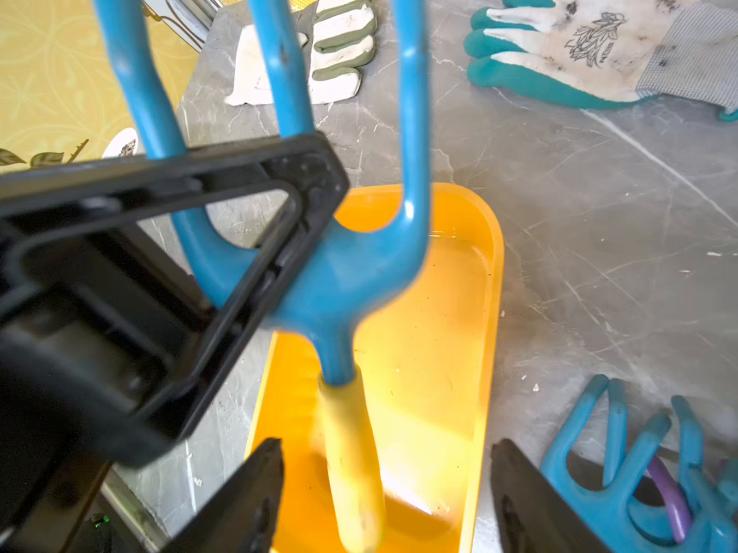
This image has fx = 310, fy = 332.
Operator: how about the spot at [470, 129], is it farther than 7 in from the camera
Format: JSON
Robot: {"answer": true}
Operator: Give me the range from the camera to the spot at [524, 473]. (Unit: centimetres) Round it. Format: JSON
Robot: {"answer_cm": 8}
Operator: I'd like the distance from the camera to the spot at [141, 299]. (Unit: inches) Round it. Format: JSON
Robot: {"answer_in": 3}
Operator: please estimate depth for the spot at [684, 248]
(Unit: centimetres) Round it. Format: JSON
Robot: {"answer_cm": 19}
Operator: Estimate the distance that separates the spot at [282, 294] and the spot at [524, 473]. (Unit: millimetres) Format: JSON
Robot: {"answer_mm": 77}
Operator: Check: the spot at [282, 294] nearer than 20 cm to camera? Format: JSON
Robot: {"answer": true}
